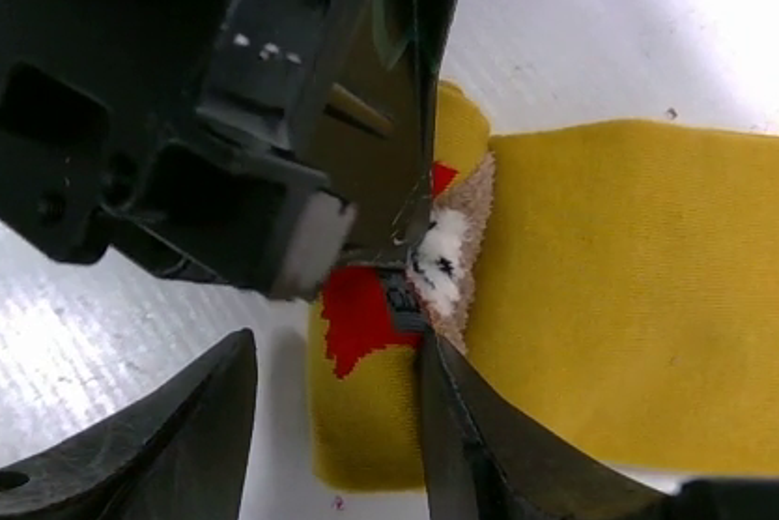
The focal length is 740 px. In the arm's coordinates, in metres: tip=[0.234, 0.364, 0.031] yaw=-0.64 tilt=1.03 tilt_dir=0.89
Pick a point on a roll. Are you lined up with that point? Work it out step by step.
Roll: at (374, 380)
Where the gripper would land if lowered straight down: (334, 353)
Offset right in the image ≈ 0.008 m
Offset up in the image ≈ -0.005 m
Image right, in the arm's axes = (cos(yaw), sin(yaw)) = (cos(-0.64), sin(-0.64)) = (0.802, -0.597)
Image up, in the arm's axes = (-sin(yaw), cos(yaw)) = (0.597, 0.802)
Move = offset right · image right + offset up · image up = 0.008 · (0.802, -0.597) + (-0.005) · (0.597, 0.802) = (0.003, -0.009) m
Target = tip + move = (0.234, 0.364) + (0.003, -0.009) = (0.237, 0.355) m
Distance to move = √(0.003² + (-0.009)²) = 0.009 m
Lined up (within 0.02 m)? 0.009 < 0.02, so yes
